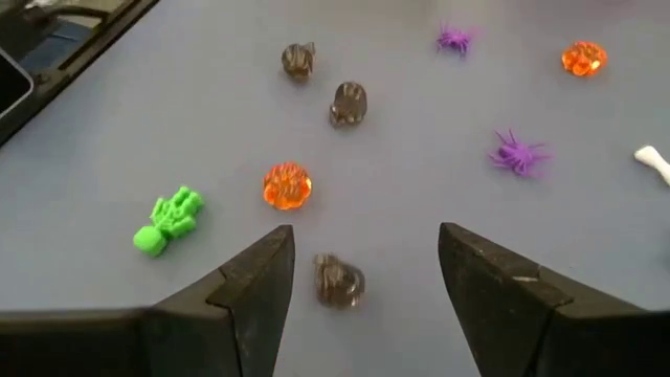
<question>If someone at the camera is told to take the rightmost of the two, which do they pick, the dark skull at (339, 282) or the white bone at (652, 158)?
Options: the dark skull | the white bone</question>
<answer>the white bone</answer>
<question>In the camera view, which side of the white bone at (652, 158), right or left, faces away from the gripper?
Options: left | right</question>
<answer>right</answer>
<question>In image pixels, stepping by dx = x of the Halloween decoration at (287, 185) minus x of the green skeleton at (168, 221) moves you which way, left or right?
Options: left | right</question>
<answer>right</answer>
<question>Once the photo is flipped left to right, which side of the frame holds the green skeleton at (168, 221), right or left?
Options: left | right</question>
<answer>right</answer>
